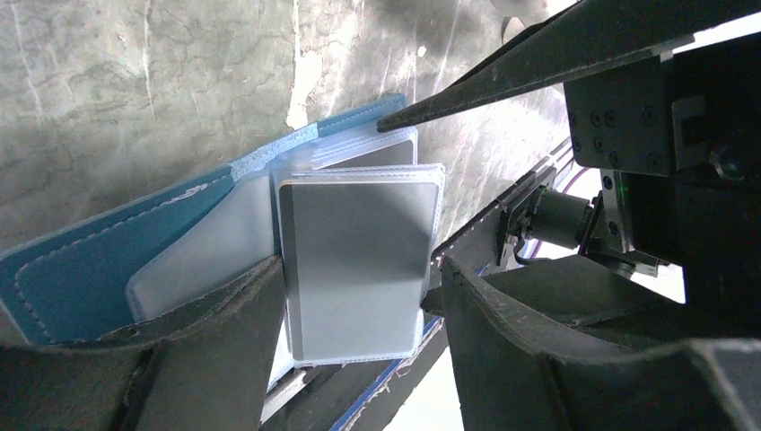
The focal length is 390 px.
left or right from the fingertips to the blue cover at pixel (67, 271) ... left
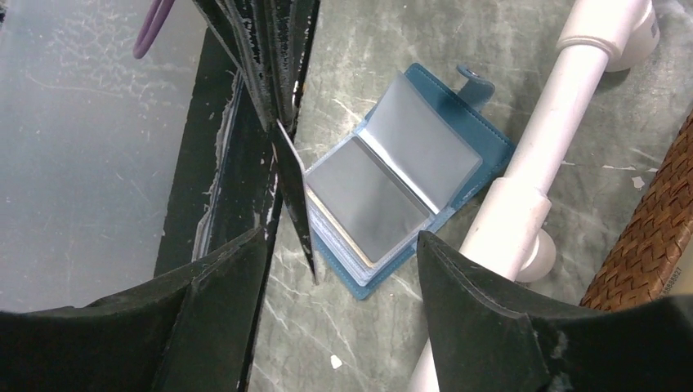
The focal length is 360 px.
left or right from the fingertips to the blue cover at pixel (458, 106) ... right
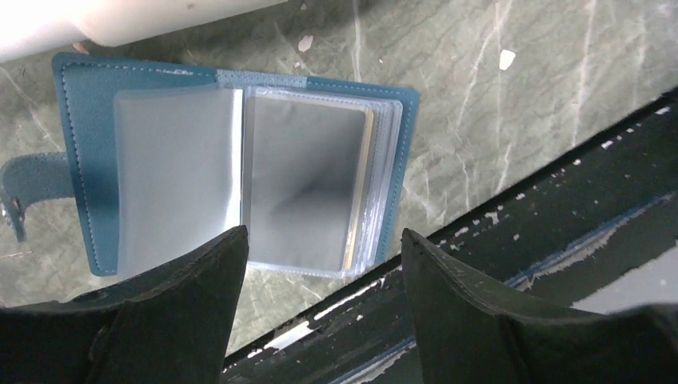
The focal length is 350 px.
left or right from the fingertips to the blue cover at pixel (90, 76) ... left
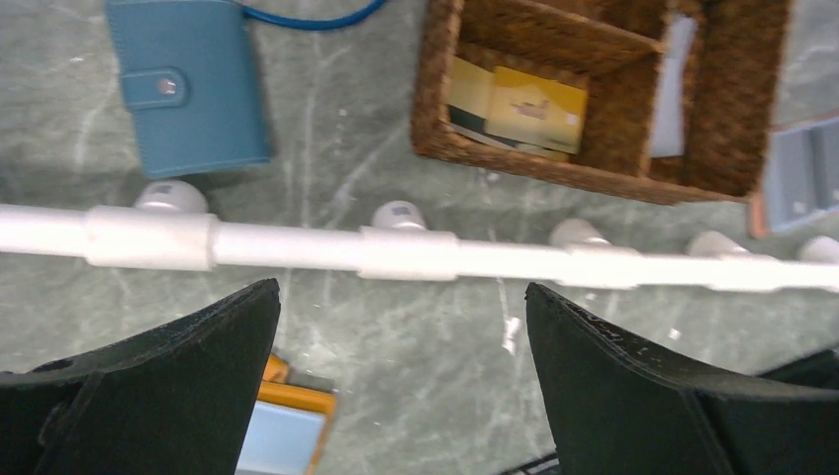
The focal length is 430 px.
left or right from the fingertips to the blue cover at pixel (182, 42) ... left
